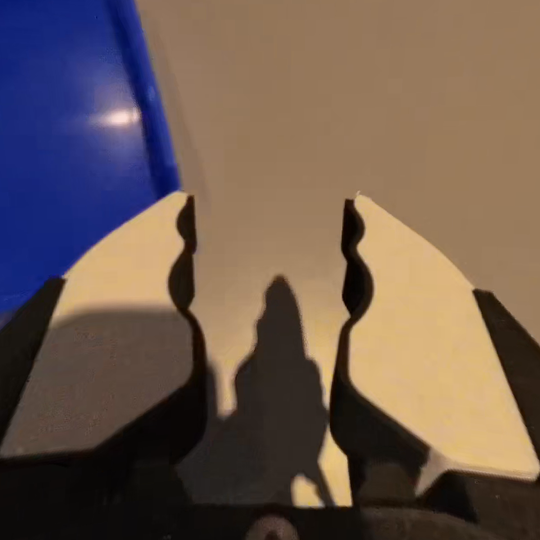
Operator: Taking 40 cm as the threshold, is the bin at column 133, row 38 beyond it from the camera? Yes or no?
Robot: no
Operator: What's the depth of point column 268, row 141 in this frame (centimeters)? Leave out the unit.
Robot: 28.1
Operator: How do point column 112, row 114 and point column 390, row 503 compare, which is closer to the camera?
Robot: point column 390, row 503
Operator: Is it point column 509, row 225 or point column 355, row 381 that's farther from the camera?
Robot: point column 509, row 225
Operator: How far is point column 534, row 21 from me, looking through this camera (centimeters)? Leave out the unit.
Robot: 31.7
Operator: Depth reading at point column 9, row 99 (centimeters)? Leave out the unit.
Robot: 28.0
